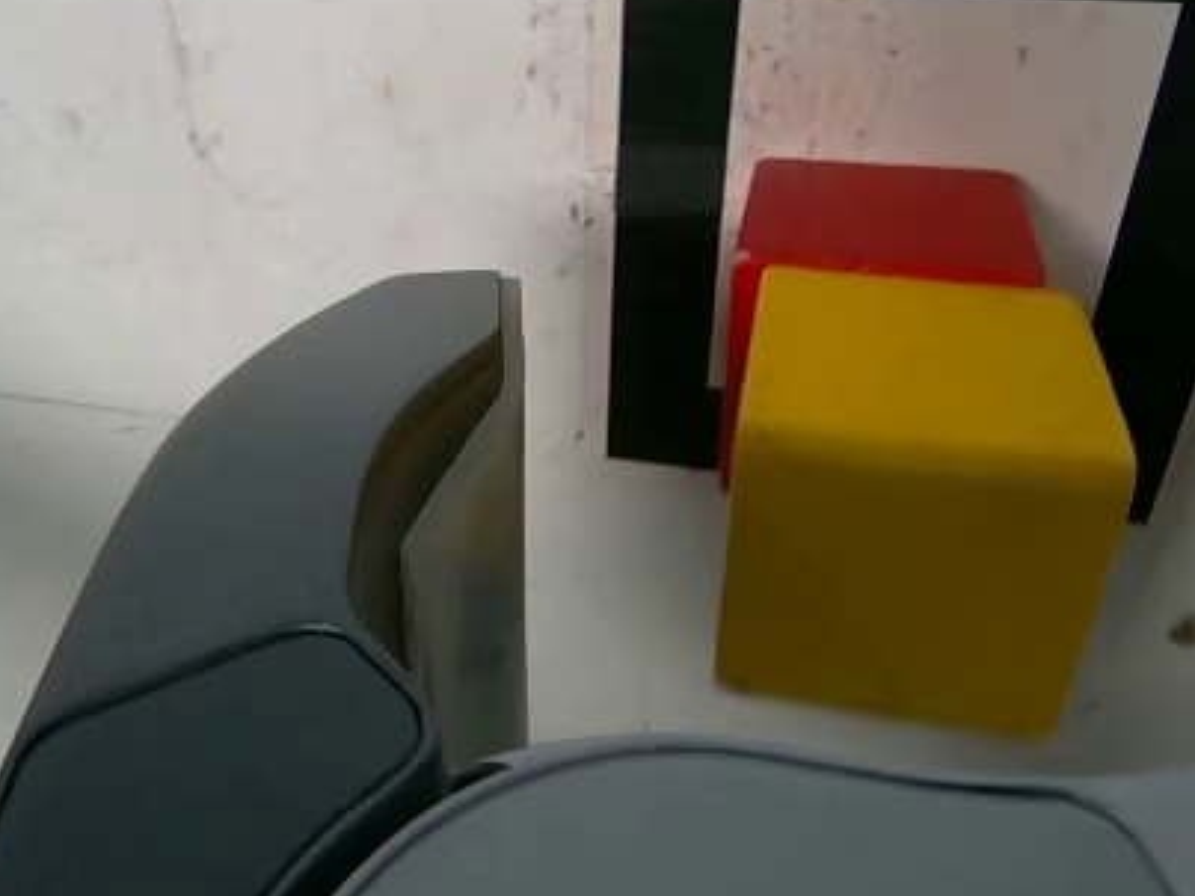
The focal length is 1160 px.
Which has less clearance from the photo's top edge, the yellow cube at (935, 458) or the red cube at (947, 224)? Answer: the red cube
A caption banner slides in from one edge of the photo. From which edge, bottom or top, must it come to cover the yellow cube at (935, 458) before the red cube at (947, 224)? Answer: bottom
